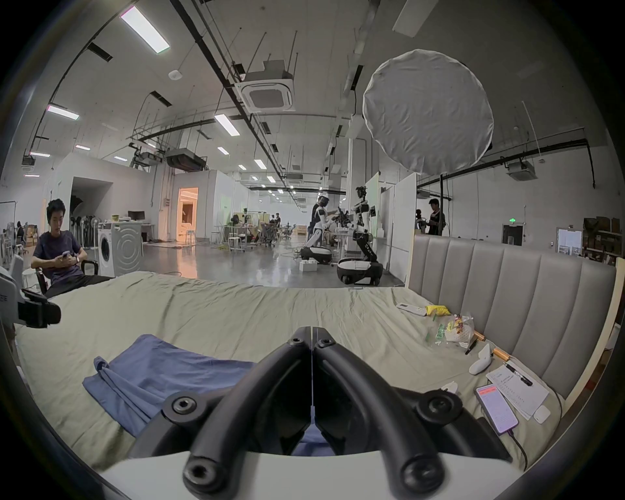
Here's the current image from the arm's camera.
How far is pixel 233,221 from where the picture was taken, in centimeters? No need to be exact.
approximately 602 centimeters
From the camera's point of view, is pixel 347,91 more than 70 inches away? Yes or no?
yes
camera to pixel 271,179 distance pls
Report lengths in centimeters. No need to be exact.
approximately 751 centimeters
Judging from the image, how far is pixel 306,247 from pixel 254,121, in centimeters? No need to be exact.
approximately 428 centimeters
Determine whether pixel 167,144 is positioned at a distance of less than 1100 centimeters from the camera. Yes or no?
yes
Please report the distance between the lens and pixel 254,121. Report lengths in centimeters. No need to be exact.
approximately 466 centimeters
